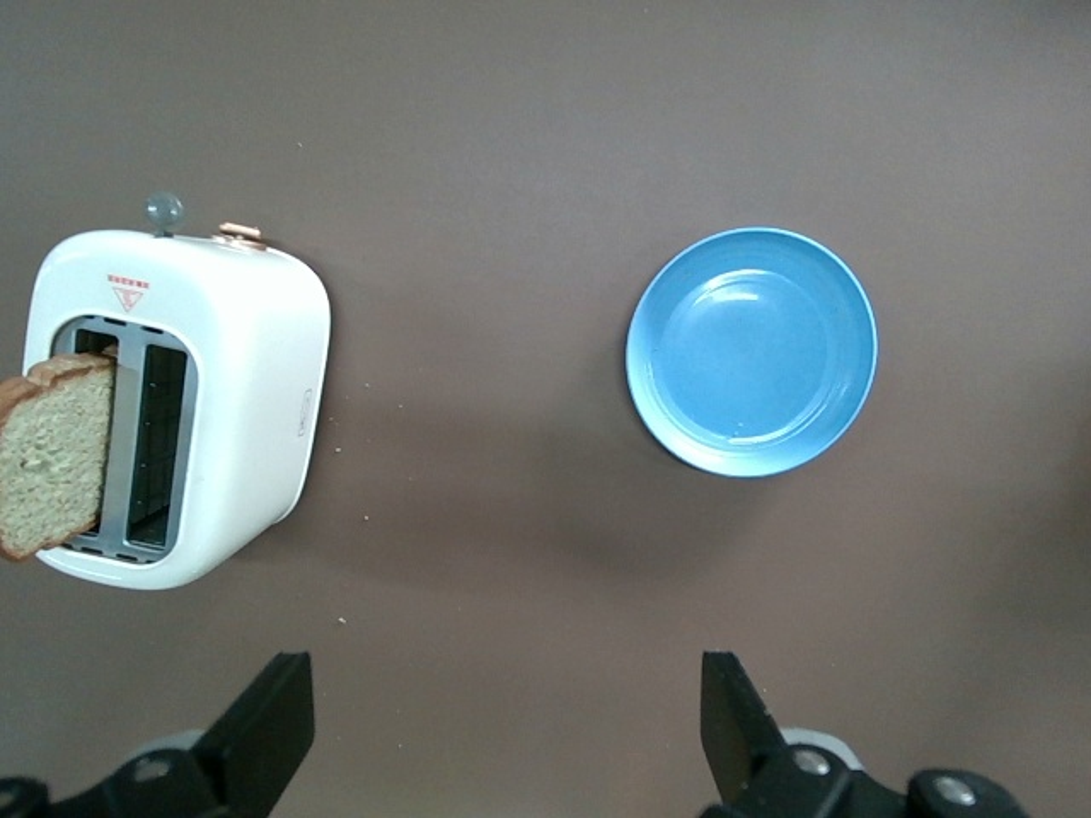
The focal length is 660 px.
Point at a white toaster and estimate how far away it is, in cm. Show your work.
Pixel: (217, 322)
Edge pixels: (172, 236), (187, 582)
Size in pixels = √((187 - 172)² + (582 - 236)²) = 346 px
Physical size ≈ 21.4 cm
Distance from the camera = focal length × physical size / size in pixels = 660 × 21.4 / 346 = 40.8 cm
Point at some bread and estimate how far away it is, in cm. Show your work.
Pixel: (55, 409)
Edge pixels: (57, 355), (57, 544)
Size in pixels = 544 - 355 = 189 px
Physical size ≈ 11.1 cm
Distance from the camera = focal length × physical size / size in pixels = 660 × 11.1 / 189 = 38.8 cm
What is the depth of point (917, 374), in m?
0.55
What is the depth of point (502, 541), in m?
0.58
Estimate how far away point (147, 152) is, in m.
0.52
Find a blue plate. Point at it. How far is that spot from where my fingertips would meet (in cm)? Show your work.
Where the fingertips would meet: at (509, 666), depth ≈ 16.4 cm
Blue plate: at (752, 350), depth ≈ 53.8 cm
Ahead = object depth - fingertip depth = 53.8 - 16.4 = 37.4 cm
Right of the fingertips ≈ 17.5 cm
Down from the fingertips ≈ -11.6 cm
Straight-line distance = √(ahead² + right² + down²) = √(37.4² + 17.5² + (-11.6)²) = 42.9 cm
